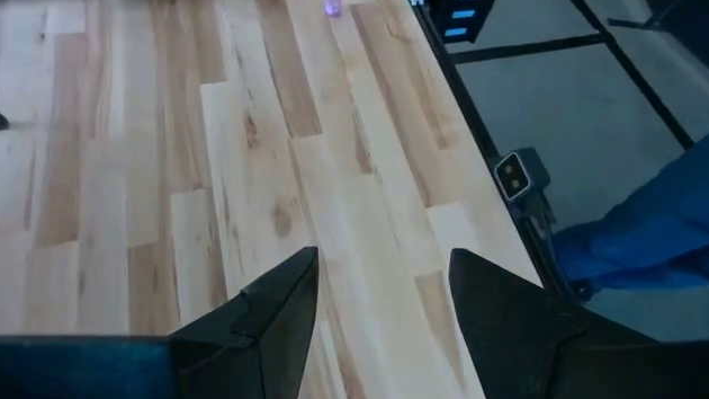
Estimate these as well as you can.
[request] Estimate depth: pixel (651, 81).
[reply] around 170.9cm
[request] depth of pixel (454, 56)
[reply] around 164.1cm
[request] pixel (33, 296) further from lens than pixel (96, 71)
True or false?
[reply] false
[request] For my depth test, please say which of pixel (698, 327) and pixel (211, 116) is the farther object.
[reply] pixel (698, 327)
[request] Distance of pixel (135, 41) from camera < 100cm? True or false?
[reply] true
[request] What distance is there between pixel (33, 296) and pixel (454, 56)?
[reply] around 167.3cm
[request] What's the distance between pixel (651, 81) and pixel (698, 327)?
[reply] around 114.6cm
